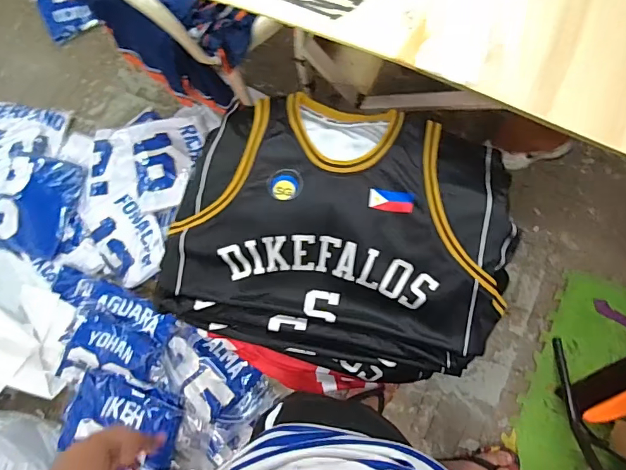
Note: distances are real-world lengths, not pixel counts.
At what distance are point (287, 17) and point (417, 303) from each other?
44.8 centimetres

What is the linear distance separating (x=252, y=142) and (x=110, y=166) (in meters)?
0.725

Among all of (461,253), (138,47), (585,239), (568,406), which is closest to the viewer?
(461,253)

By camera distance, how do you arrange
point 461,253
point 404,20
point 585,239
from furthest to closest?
point 585,239
point 461,253
point 404,20

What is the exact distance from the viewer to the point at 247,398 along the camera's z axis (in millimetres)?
1157

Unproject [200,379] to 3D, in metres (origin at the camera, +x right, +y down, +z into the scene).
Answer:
(-0.283, 0.366, 1.149)

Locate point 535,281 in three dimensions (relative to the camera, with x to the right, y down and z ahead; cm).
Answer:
(60.9, 12.7, 118.6)

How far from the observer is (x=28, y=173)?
128.9 cm

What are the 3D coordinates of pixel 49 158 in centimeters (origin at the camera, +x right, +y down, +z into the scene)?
(-72.5, -21.3, 128.0)

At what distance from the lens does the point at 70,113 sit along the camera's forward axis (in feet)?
4.542

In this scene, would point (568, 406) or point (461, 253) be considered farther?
point (568, 406)

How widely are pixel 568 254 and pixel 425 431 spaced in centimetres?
61.3

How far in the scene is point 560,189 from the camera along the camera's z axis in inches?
47.24

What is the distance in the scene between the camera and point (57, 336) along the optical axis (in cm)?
122.7

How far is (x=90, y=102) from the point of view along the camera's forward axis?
1400 millimetres

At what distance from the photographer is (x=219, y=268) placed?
0.728 metres

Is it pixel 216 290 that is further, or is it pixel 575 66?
pixel 216 290

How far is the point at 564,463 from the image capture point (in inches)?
42.04

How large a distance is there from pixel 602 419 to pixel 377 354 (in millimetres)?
723

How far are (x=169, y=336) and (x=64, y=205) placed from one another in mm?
478

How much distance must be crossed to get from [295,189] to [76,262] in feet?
2.834

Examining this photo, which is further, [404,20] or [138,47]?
[138,47]

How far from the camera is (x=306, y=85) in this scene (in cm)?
95.0
